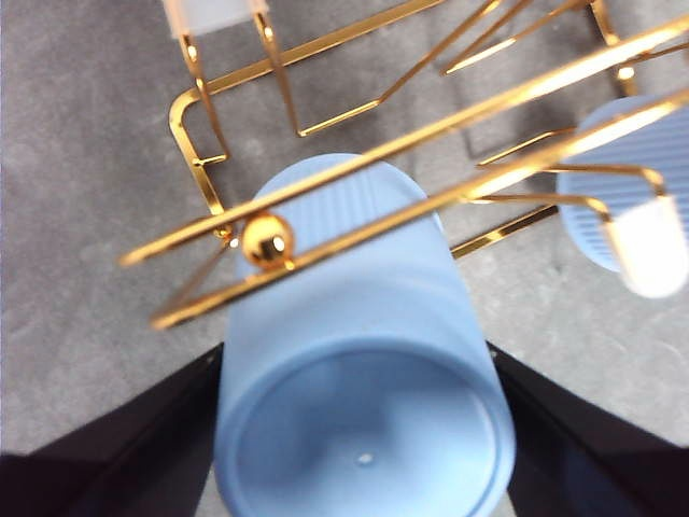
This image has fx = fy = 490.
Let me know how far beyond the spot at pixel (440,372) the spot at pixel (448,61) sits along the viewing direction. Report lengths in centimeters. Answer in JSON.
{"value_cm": 17.8}
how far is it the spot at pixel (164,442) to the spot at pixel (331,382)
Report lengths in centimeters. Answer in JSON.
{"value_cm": 3.5}
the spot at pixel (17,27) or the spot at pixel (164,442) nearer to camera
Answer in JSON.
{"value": "spot at pixel (164,442)"}
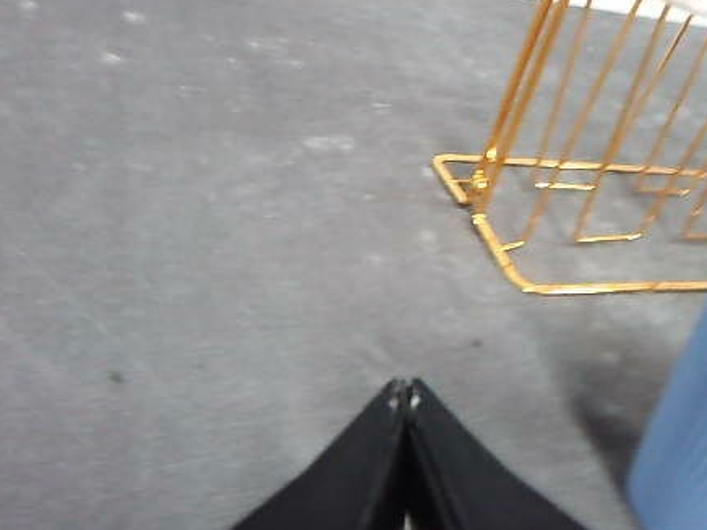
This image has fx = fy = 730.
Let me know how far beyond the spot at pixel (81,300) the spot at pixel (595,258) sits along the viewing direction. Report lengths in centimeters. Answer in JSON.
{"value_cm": 11.2}
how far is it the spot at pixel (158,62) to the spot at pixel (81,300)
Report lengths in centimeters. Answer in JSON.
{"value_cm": 22.5}
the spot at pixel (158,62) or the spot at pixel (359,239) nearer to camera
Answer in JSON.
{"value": "spot at pixel (359,239)"}
